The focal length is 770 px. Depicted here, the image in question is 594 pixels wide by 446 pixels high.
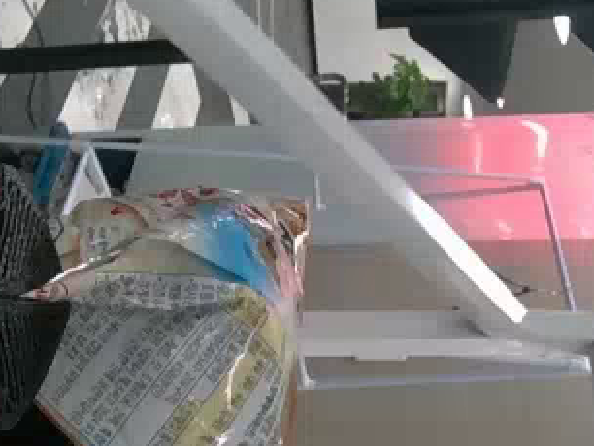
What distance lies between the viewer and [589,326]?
0.318m

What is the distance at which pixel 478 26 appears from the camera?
168.9cm

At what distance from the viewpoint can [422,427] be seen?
163.5cm

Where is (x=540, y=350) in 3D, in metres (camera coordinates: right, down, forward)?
(0.105, 0.055, 0.323)

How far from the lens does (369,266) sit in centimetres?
194.4

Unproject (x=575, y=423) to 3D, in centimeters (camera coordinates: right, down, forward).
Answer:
(59.6, 43.0, 158.6)

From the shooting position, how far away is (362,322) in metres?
0.333

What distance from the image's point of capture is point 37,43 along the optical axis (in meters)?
2.837

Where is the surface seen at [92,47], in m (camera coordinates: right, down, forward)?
(-0.515, -0.441, 1.990)

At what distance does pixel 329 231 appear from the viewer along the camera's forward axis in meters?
2.104

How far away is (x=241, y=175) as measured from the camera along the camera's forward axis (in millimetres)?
2323

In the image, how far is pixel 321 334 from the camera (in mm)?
332

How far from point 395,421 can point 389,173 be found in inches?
58.03
